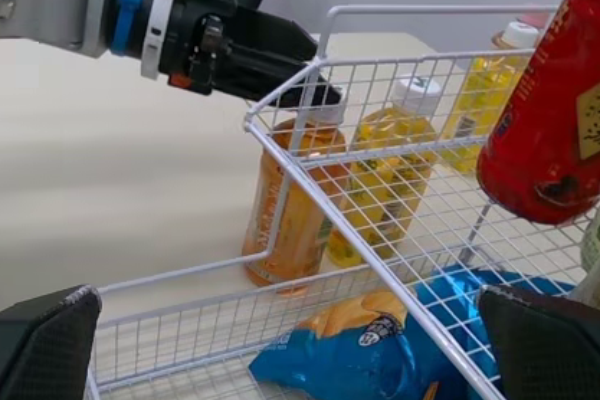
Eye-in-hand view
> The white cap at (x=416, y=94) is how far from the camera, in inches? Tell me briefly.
The distance from the camera to the white cap at (x=416, y=94) is 13.9 in.
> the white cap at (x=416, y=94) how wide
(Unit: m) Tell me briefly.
In reality, the white cap at (x=416, y=94) is 0.030 m wide.
